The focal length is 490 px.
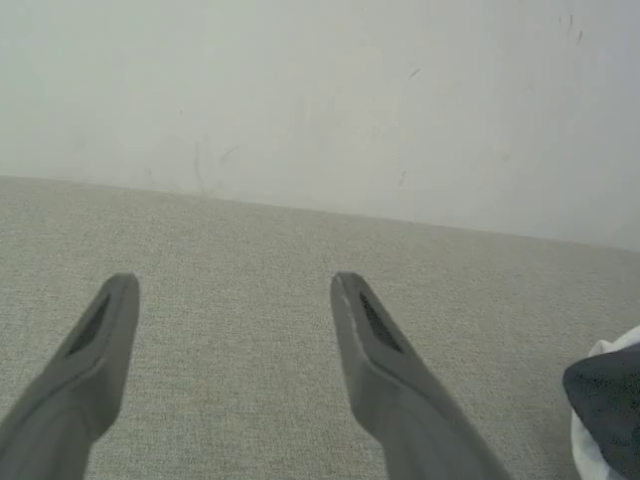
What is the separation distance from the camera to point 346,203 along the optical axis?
664mm

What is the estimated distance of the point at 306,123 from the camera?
593 millimetres

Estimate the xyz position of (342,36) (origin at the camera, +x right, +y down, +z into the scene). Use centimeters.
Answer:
(2.4, -22.6, 54.0)

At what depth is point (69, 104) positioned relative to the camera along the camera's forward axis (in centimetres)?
53.3

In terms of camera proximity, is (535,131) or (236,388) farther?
(535,131)

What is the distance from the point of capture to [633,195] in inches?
28.75

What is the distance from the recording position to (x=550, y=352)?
333 millimetres

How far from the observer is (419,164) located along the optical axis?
0.65 metres

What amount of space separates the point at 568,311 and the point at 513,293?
39 mm

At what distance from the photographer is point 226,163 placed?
0.61m

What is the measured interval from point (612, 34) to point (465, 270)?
0.39 meters

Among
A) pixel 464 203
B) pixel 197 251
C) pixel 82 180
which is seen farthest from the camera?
pixel 464 203

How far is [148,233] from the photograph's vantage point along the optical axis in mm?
367

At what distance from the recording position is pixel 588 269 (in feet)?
1.53

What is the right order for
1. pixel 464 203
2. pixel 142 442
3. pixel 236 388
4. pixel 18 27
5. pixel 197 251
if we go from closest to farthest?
pixel 142 442 → pixel 236 388 → pixel 197 251 → pixel 18 27 → pixel 464 203

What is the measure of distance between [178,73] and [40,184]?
0.20m

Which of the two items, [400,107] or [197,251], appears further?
[400,107]

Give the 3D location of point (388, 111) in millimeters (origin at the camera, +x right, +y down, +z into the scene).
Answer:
(80, -155, 600)

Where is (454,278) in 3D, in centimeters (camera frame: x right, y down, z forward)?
(10.1, 3.0, 39.5)

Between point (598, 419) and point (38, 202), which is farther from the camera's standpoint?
point (38, 202)

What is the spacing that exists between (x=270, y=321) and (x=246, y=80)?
0.35 m

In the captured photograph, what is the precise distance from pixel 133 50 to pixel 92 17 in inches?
2.09

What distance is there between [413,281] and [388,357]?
0.31m
